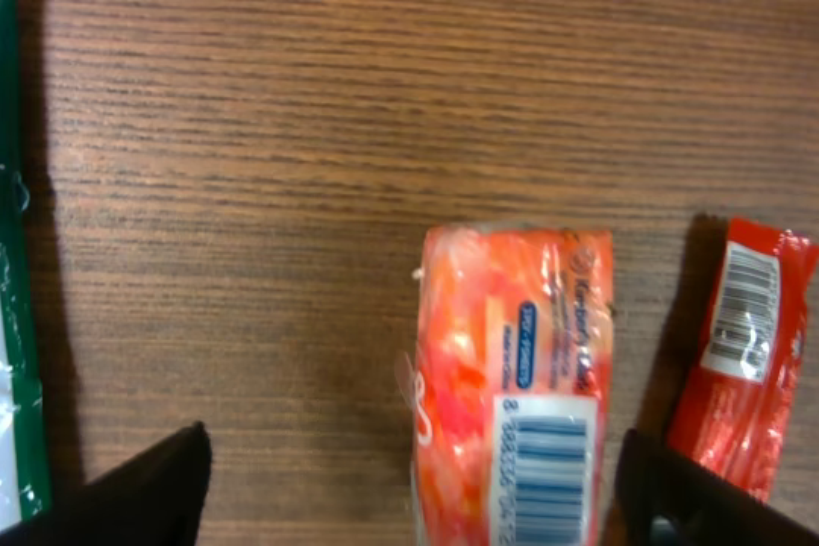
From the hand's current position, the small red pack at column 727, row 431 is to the right.
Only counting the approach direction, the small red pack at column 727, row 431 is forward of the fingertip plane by 2.4 cm.
